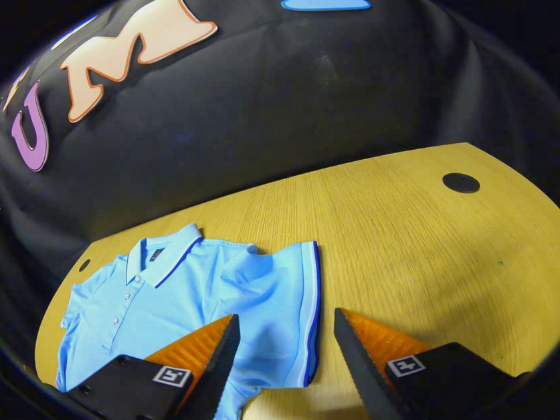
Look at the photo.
In the depth comparison of the spot at (253, 386) and the wooden table at (420, 247), the closer one is the spot at (253, 386).
As the crow flies, the spot at (253, 386) to the wooden table at (420, 247) is 18.7 centimeters.
As far as I can tell, the spot at (98, 210) is 41.1 centimeters from the camera.
distance from the spot at (423, 166) to the spot at (432, 227) is roughly 16.4 centimeters
